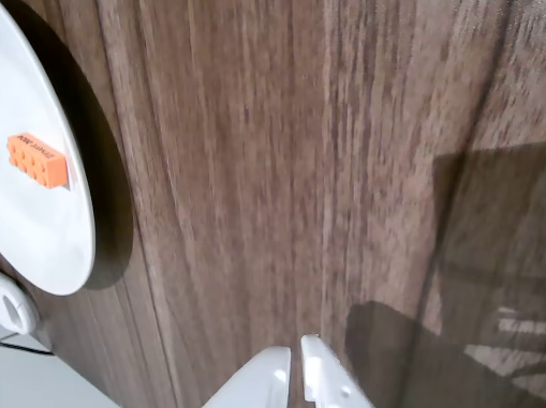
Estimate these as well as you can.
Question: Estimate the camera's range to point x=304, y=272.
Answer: 13.8 cm.

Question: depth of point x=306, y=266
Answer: 13.6 cm.

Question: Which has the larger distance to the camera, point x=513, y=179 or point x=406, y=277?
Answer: Point x=406, y=277.

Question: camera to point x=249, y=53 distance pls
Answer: 11.9 cm.

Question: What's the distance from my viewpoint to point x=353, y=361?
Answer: 14.0 cm.

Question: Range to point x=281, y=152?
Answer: 12.5 cm.

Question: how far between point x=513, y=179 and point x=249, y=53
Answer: 8.1 cm.

